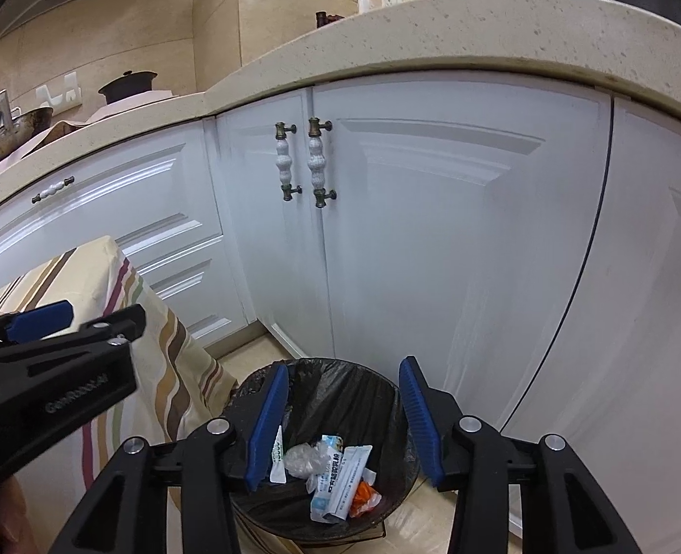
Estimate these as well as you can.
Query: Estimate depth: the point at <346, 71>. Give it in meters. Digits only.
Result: 0.254
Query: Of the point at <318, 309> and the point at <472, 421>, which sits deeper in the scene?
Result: point at <318, 309>
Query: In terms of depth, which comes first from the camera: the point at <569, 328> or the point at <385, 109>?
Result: point at <569, 328>
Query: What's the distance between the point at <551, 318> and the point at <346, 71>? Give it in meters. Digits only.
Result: 0.308
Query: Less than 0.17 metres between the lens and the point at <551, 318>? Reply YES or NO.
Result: NO.
